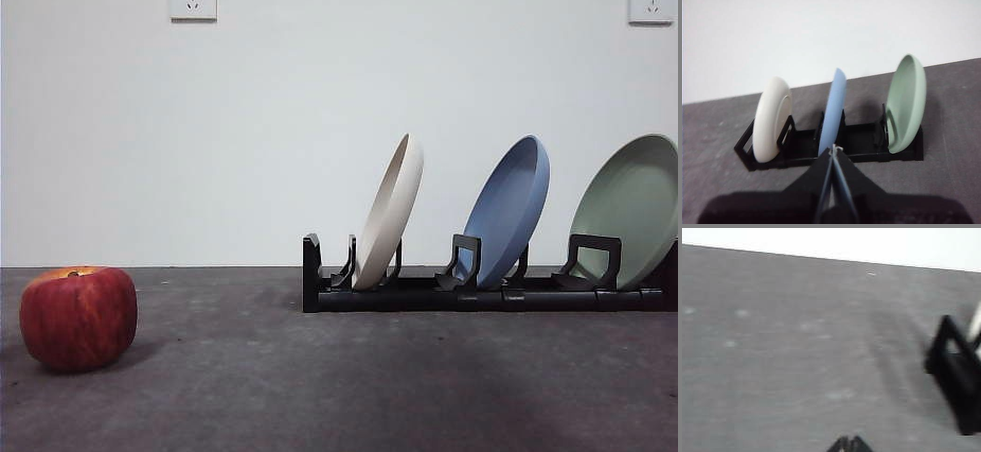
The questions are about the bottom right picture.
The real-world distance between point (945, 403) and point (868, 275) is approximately 31 centimeters.
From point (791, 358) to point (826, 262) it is 29 centimeters.
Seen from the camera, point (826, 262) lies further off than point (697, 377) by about 30 centimeters.
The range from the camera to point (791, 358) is 54 centimeters.
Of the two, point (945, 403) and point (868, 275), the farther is point (868, 275).
